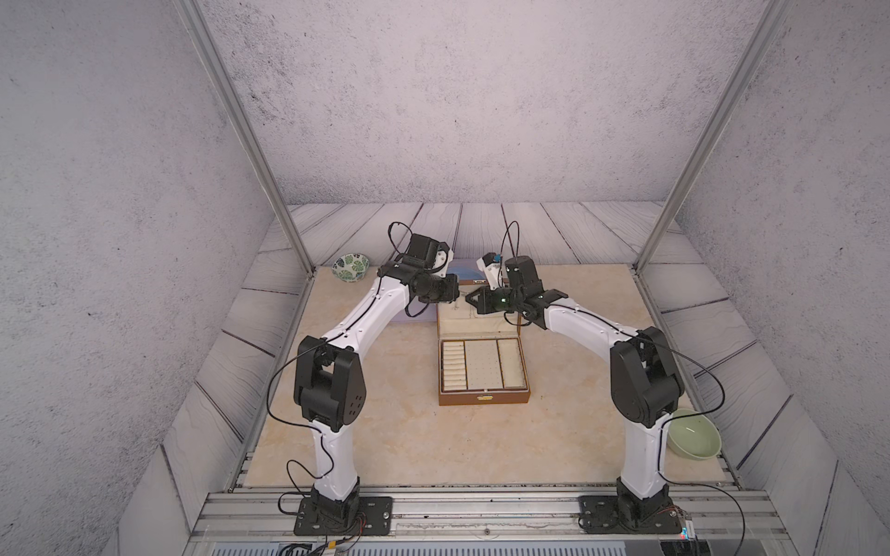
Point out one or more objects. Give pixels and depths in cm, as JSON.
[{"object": "green leaf pattern bowl", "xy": [350, 267], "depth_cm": 121.8}]
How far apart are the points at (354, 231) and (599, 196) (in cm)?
78.4
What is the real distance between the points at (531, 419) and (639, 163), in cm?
76.0
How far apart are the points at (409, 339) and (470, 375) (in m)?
0.24
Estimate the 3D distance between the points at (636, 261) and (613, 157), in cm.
43.5
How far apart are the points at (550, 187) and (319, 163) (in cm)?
66.8
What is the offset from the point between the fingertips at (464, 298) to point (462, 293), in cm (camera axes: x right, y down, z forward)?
-0.4, -1.1, 0.0
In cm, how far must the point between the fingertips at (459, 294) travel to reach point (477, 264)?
9.5
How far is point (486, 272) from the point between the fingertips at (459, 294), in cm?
9.9
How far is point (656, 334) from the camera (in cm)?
54.4
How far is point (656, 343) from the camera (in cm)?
53.7
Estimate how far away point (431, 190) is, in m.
1.05
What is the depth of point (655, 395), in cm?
52.9
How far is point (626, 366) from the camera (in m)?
0.52
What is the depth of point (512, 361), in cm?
94.6
